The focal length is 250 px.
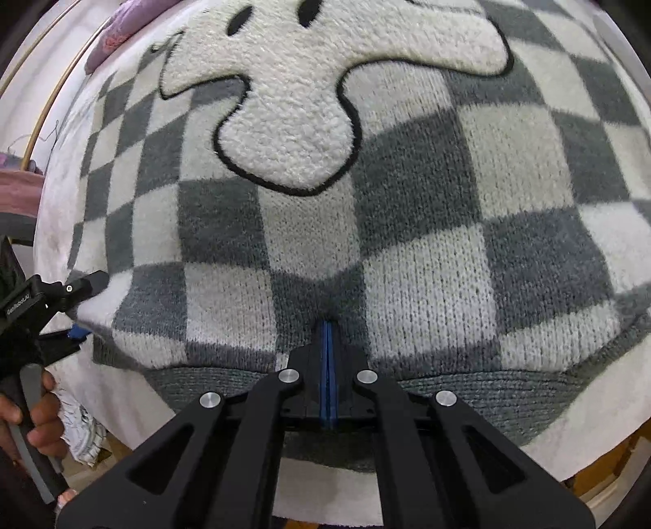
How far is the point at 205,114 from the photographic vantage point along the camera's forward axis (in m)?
0.120

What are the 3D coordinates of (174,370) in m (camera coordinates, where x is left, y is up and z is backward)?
(0.094, -0.066, -0.125)

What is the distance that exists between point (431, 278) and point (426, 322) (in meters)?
0.018

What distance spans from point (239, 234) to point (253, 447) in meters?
0.094

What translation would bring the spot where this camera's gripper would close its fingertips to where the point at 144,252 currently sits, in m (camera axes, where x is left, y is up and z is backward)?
(0.121, 0.045, -0.006)

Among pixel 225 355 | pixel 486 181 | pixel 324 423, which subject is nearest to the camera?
pixel 324 423

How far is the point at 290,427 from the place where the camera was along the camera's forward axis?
0.221ft

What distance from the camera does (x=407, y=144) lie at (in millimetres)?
94

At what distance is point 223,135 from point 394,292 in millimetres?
117

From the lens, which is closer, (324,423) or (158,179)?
(324,423)

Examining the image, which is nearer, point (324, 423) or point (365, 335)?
point (324, 423)

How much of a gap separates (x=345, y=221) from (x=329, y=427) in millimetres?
79

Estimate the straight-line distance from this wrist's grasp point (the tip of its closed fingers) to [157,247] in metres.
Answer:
0.117

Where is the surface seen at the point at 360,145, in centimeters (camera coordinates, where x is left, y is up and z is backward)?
(-1.6, 5.2, -10.0)

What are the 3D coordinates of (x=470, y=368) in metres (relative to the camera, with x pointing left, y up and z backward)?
(-0.064, -0.045, -0.089)

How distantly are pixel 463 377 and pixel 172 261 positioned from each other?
165 millimetres

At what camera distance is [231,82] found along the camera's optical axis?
0.116 m

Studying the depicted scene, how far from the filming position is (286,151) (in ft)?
0.345

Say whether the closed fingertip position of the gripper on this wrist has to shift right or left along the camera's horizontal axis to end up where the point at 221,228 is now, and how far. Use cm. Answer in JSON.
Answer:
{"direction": "left", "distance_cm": 5.3}

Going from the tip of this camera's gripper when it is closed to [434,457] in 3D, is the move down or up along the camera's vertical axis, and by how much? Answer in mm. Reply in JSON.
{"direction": "down", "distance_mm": 22}

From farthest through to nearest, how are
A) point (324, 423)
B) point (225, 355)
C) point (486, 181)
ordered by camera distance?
point (225, 355)
point (486, 181)
point (324, 423)

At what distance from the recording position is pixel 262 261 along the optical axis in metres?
0.115

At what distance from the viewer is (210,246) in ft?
0.397

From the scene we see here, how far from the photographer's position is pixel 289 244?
0.365 ft

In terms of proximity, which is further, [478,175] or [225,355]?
[225,355]

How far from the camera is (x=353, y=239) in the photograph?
104mm

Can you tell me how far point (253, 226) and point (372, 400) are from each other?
0.294 ft
